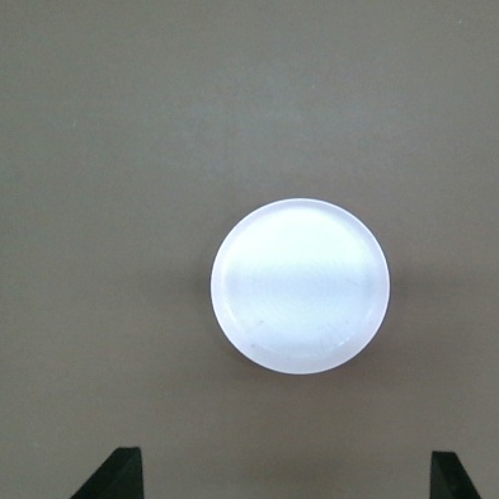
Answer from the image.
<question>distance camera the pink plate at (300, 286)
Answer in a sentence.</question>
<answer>The camera is separated from the pink plate at (300, 286) by 20.7 inches.</answer>
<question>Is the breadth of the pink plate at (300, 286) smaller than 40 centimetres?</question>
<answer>yep</answer>
